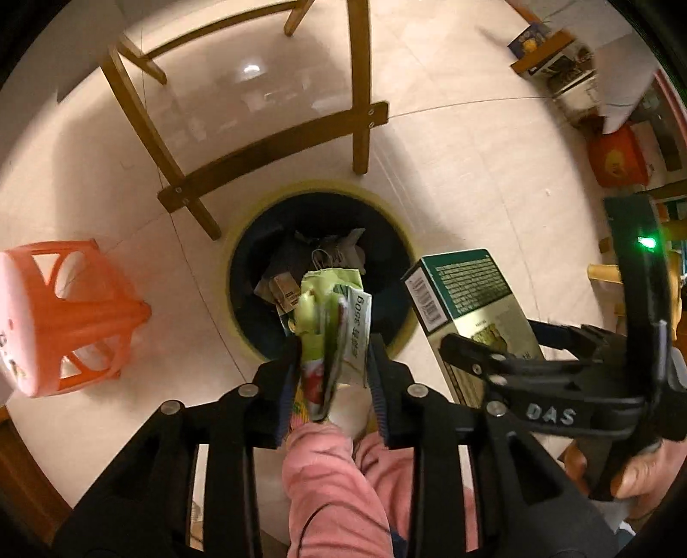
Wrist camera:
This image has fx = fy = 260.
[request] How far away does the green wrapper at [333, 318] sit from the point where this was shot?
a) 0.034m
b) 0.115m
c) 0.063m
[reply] b
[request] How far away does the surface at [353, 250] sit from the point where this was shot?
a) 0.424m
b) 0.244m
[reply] a
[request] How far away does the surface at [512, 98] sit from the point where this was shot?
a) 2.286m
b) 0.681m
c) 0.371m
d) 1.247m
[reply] b
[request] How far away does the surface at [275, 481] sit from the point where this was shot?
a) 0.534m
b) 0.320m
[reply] a
